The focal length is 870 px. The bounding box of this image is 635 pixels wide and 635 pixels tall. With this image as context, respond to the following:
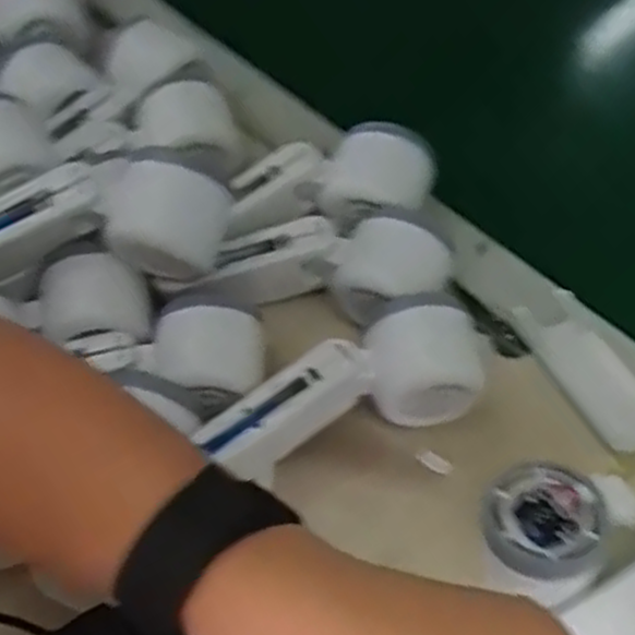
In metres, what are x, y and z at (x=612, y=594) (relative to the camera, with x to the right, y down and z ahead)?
(0.137, 0.129, 0.393)

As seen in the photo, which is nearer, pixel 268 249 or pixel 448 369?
pixel 448 369

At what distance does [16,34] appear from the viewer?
554 mm

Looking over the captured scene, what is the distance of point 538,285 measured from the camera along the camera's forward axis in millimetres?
508

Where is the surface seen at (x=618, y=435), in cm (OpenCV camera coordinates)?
(15.8, 6.2, 45.0)

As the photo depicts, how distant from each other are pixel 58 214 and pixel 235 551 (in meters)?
0.246

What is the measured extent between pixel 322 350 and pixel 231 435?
0.211 ft

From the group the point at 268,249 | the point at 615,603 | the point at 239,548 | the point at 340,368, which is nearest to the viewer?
the point at 239,548

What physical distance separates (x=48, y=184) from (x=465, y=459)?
0.256 m

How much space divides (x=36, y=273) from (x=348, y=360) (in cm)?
17.4

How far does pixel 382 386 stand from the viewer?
442mm

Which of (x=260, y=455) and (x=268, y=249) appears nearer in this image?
(x=260, y=455)

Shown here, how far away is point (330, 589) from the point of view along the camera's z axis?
0.254m

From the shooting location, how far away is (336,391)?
433 millimetres

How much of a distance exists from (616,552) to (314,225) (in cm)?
23.4

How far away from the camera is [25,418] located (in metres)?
0.279

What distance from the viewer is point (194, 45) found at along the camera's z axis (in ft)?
1.807

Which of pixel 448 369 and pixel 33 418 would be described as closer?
pixel 33 418

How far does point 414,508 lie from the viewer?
43.9 centimetres

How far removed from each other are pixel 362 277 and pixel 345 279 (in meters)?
0.010

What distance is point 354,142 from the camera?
50.2 cm

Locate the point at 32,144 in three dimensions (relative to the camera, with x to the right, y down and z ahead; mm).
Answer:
(-162, -98, 509)

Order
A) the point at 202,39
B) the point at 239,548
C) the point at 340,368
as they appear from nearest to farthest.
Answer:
the point at 239,548, the point at 340,368, the point at 202,39
